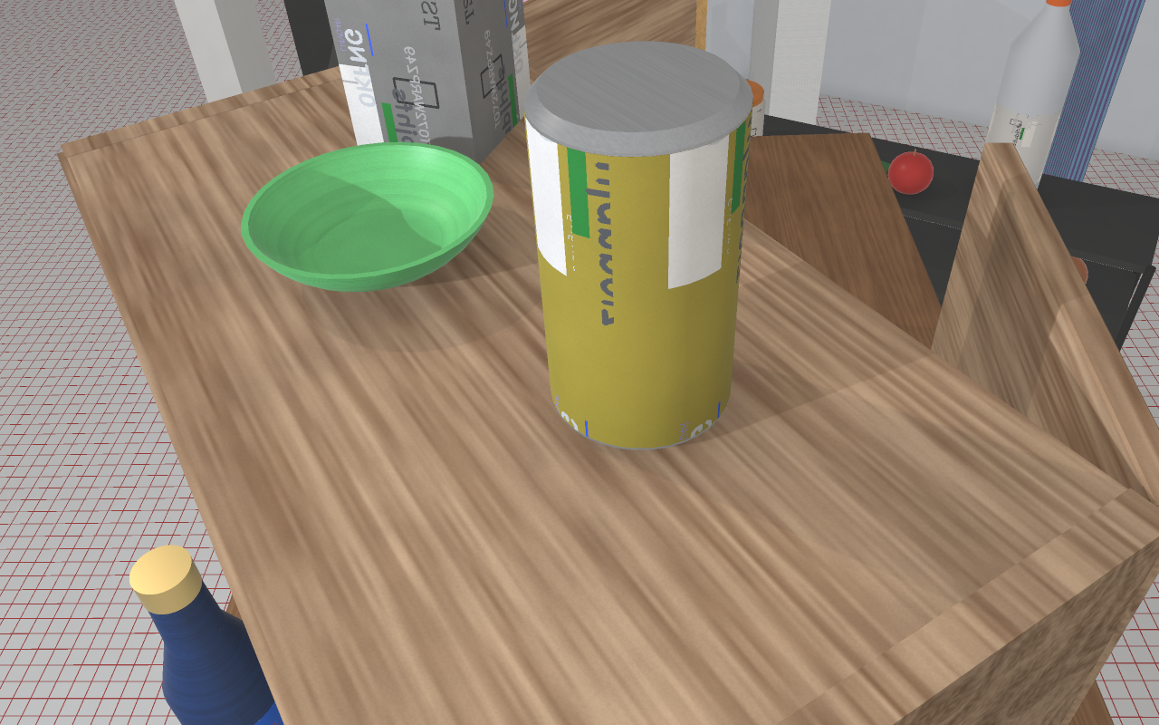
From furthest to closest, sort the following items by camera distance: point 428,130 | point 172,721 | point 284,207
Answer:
point 172,721, point 428,130, point 284,207

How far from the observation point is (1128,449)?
1.050 ft

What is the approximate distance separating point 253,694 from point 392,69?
1.125ft

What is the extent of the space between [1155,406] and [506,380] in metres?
2.10

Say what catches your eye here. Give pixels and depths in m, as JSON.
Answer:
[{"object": "bowl", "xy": [368, 216], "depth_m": 0.445}]

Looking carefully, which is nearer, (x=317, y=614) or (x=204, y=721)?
(x=317, y=614)

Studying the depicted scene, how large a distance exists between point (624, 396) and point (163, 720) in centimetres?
159.6

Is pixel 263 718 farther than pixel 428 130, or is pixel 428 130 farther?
pixel 263 718

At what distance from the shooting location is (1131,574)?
0.30 meters

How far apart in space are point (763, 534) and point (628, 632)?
5.6 centimetres

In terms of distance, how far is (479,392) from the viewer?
0.36 m

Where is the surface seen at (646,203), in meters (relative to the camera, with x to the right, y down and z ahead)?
(0.018, -0.044, 0.259)

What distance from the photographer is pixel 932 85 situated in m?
2.97

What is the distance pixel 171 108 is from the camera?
3347 millimetres

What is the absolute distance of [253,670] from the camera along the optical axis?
1.712 ft

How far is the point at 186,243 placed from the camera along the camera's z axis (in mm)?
442

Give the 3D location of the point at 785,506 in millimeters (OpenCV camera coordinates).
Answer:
(67, 47, 309)

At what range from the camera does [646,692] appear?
0.860 ft
